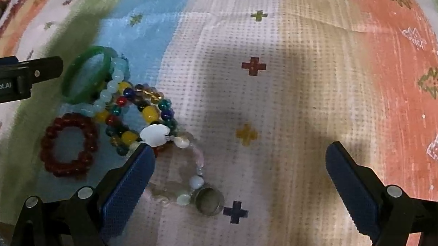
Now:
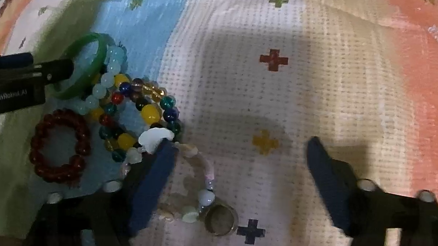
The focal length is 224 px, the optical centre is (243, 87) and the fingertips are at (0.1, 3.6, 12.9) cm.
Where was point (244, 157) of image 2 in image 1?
[229, 147]
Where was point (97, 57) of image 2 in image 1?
[102, 67]
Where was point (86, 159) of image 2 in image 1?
[93, 155]
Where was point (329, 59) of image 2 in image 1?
[303, 64]
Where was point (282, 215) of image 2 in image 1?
[263, 197]
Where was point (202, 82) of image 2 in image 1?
[193, 87]
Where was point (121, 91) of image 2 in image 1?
[124, 95]
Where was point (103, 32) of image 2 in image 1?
[107, 46]
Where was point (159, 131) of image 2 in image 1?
[158, 127]
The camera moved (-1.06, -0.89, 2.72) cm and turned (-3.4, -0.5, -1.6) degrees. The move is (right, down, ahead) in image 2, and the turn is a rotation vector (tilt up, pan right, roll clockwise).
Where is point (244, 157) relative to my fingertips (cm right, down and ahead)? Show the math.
In image 1: (229, 147)
Lens distortion: small
With the camera's turn undone = (229, 147) rotated by (3.4, 0.5, 1.6) degrees = (230, 133)
Shift in y = 133 - 157 = -24 px
Pixels from centre = 133 - 87 = 46 px
Depth = (focal length × move down - pixels from centre × move ahead) / shift = (224 × (-0.89) - 46 × 2.72) / (-24) = (-199.36 - 125.12) / (-24) = -324.48 / (-24) = 13.5 cm
Right of the camera ≈ 0.1 cm
Down from the camera ≈ 4.4 cm
Offset = (right, down, depth) - fingertips = (0.1, 4.4, 13.5) - (0.1, 3.6, 12.9) = (0.0, 0.8, 0.6) cm
Between the fingers? yes
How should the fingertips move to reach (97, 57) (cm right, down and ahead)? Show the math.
In image 1: (102, 67)
Lens distortion: too large to triangulate
Estimated depth ≈ 16.1 cm
Right of the camera ≈ -12.6 cm
Down from the camera ≈ -2.6 cm
Offset = (right, down, depth) - fingertips = (-12.6, -2.6, 16.1) - (0.1, 3.6, 12.9) = (-12.7, -6.2, 3.2) cm
Between the fingers? no
